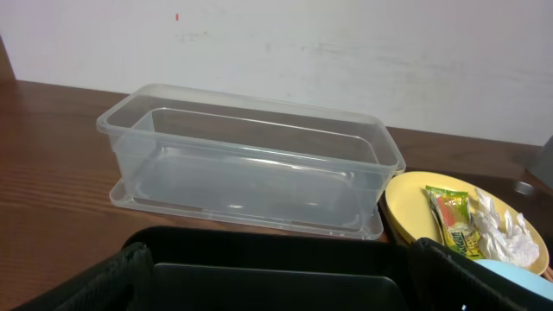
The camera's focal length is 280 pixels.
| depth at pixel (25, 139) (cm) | 41.4 |
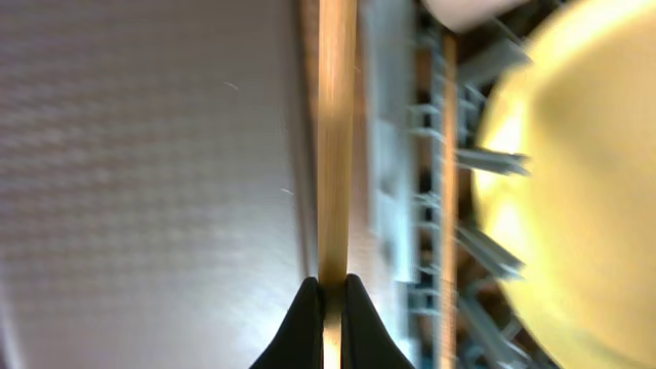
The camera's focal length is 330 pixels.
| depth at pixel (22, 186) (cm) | 27.1 |
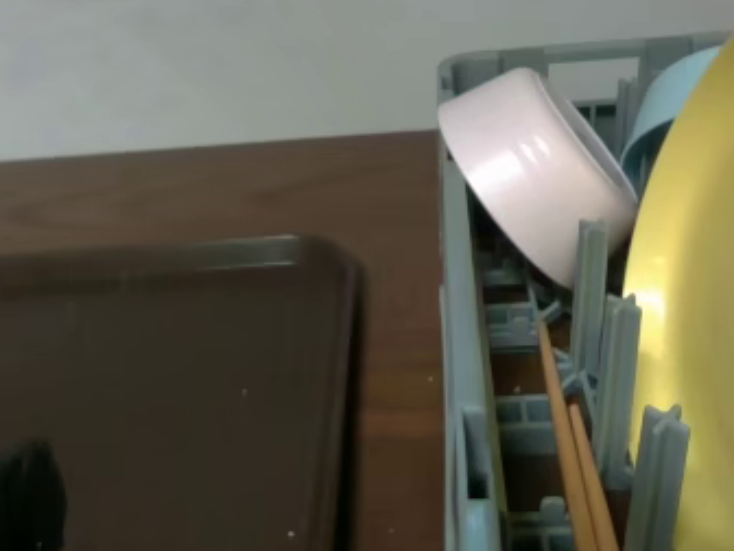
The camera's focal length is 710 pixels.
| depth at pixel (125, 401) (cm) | 36.4 |
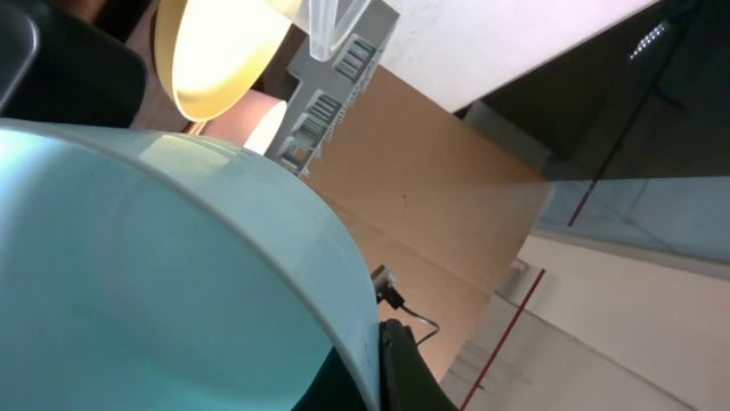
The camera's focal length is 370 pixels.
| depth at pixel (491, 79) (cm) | 82.3 |
